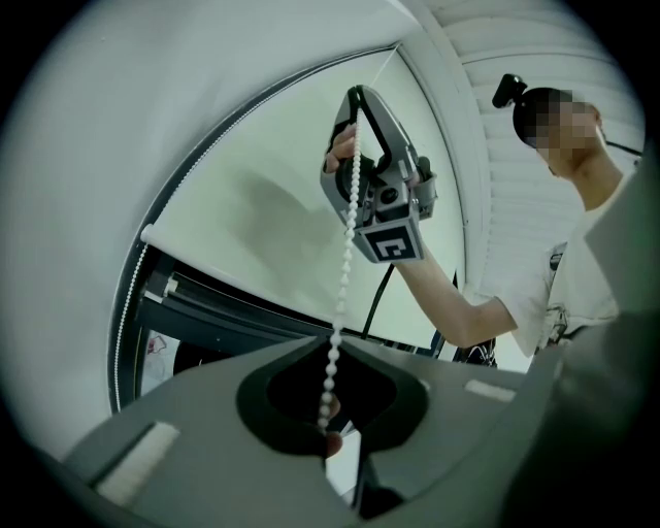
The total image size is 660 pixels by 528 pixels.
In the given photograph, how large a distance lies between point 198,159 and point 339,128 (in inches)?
8.03

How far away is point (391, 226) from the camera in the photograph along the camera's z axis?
0.450 ft

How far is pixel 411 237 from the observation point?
0.445 ft

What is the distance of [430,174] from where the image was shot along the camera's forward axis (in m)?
0.148

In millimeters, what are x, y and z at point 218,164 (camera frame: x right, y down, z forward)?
(-171, -152, 186)

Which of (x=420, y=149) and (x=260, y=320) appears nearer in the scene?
(x=260, y=320)

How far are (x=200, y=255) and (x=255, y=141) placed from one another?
0.685 ft

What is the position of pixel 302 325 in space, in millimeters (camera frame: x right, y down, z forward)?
(-61, 145, 341)

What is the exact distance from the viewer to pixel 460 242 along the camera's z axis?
49.58 inches

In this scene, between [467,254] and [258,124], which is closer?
[258,124]

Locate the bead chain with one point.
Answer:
(344, 277)

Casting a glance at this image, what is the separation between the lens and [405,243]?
144mm

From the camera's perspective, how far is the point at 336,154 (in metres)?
0.125

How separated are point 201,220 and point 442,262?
1.124 metres

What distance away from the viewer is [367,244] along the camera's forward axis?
168 millimetres

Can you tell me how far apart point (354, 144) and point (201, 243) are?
0.784 ft

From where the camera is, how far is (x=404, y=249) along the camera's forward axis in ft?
0.492

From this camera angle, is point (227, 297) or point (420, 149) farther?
point (420, 149)
